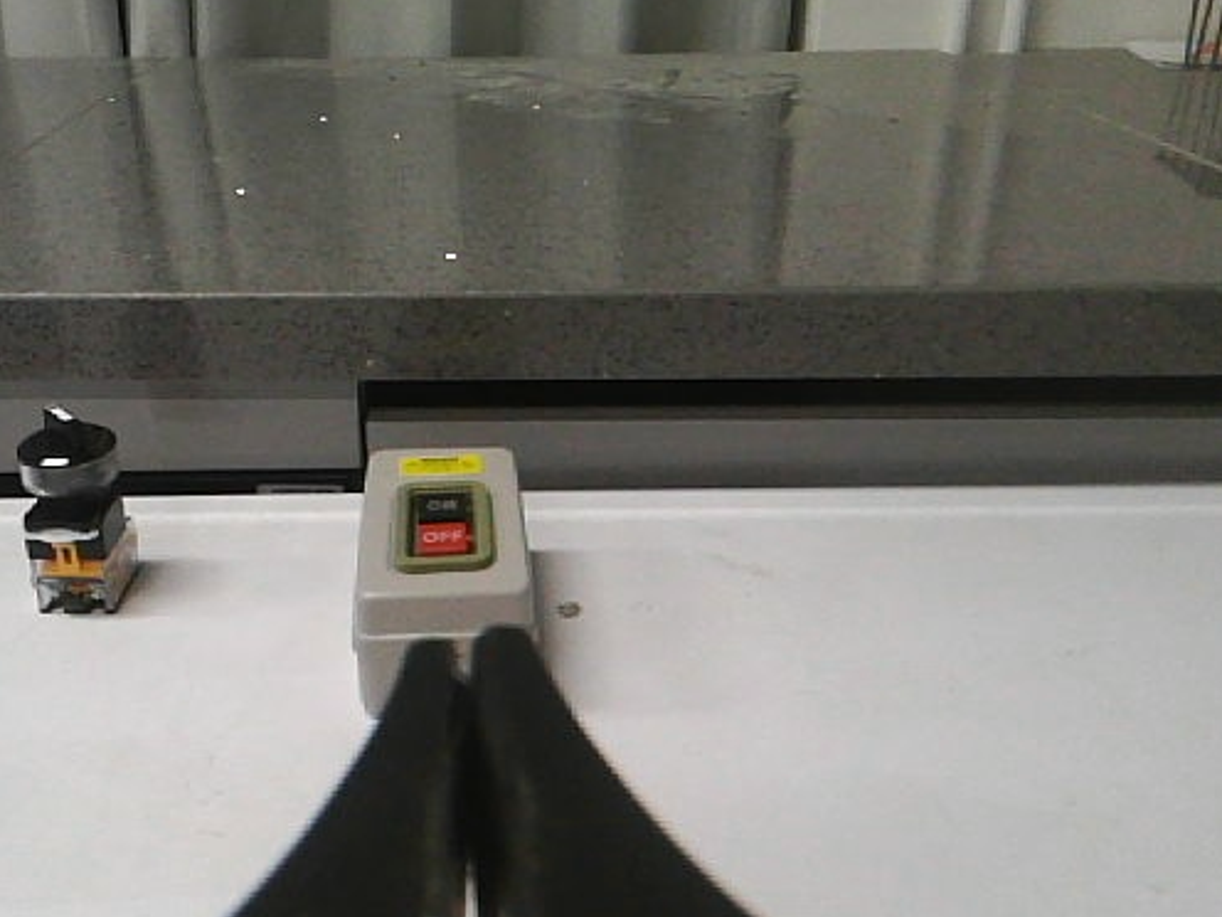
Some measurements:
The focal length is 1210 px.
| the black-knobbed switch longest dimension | 7.5 cm |
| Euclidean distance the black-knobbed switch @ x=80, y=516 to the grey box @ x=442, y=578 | 14.0 cm |
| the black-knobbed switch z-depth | 43.5 cm |
